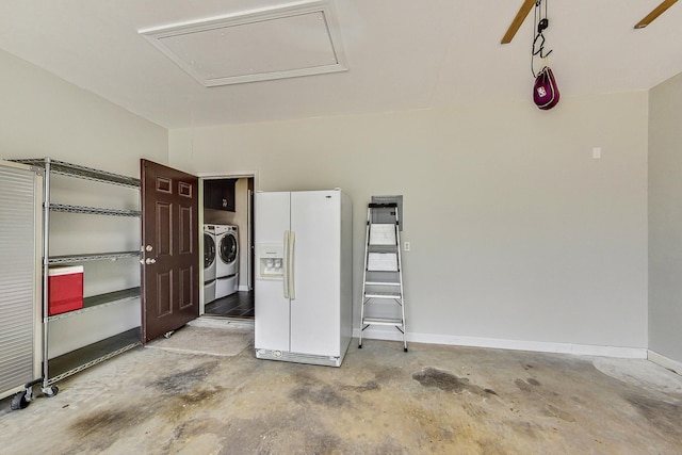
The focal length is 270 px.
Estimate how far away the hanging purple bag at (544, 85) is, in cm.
221.5
